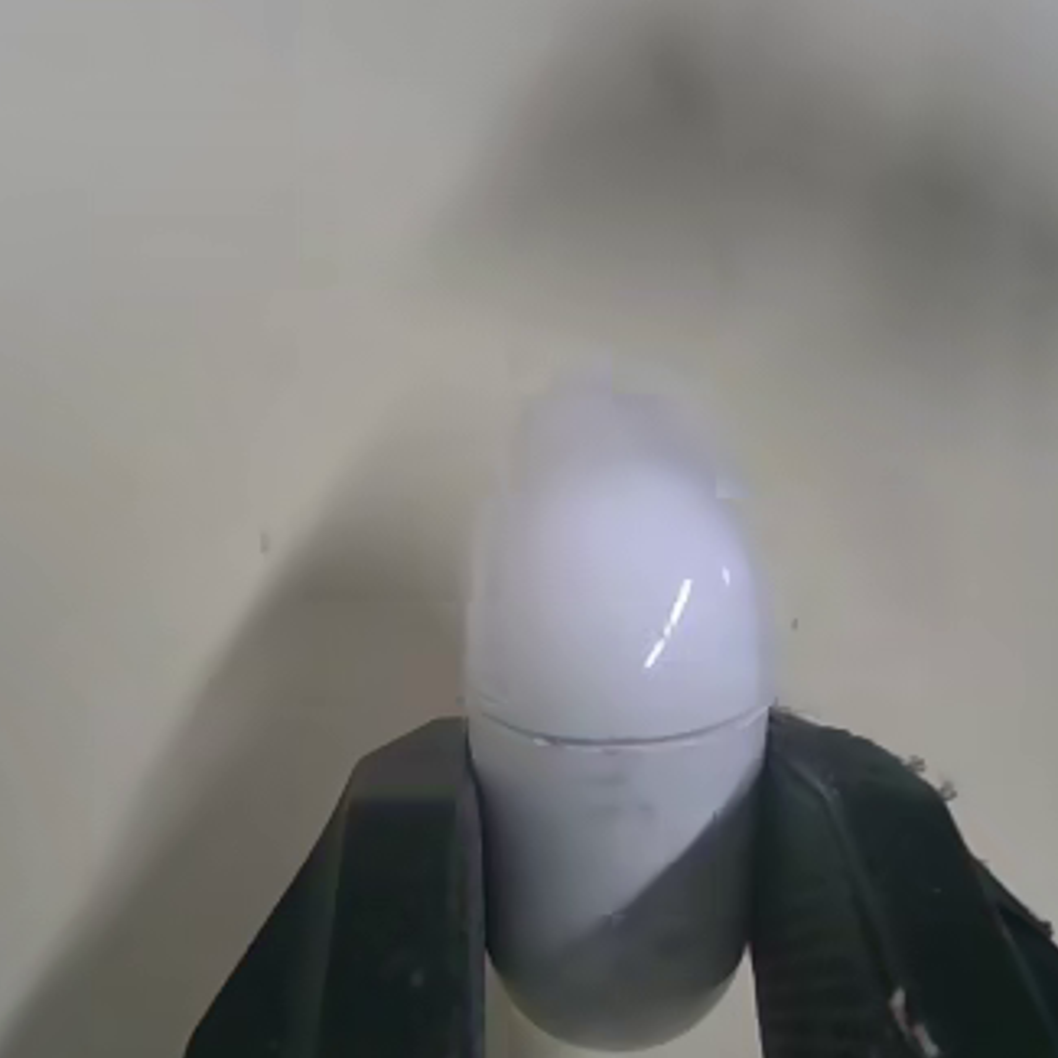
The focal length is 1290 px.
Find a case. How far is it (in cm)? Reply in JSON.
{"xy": [613, 769], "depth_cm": 7.7}
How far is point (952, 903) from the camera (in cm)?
6.9
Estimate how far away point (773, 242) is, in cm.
24.5
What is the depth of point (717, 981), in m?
0.086
